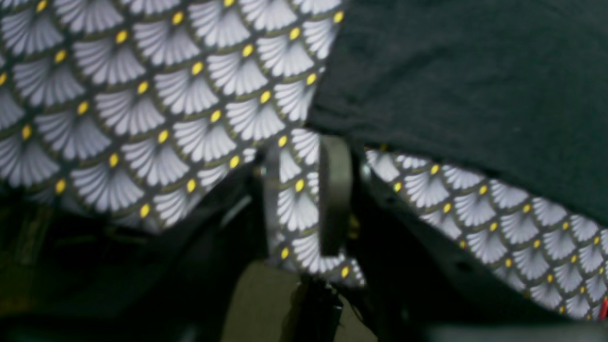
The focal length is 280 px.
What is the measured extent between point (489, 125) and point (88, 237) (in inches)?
38.21

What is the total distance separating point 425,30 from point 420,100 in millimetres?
44

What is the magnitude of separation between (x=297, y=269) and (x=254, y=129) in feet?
0.28

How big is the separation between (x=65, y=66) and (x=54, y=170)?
0.05 meters

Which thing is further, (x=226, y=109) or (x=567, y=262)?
(x=567, y=262)

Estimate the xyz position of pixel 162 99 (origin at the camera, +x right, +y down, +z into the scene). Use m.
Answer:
(-0.074, -0.037, 0.147)

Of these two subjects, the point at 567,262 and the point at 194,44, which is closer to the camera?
the point at 194,44

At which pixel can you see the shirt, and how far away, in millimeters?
(484, 79), 188 millimeters

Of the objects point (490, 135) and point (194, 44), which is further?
point (490, 135)

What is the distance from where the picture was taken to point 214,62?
0.500ft

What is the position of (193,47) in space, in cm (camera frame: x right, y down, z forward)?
(-5.9, -6.6, 15.0)

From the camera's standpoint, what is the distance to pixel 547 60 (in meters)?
0.20

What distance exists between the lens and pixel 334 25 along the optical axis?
0.17 metres

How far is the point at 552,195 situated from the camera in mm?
199

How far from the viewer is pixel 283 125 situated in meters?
0.16

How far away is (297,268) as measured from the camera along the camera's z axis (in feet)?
0.54

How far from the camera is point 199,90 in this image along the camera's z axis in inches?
5.94

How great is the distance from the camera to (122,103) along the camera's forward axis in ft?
0.47
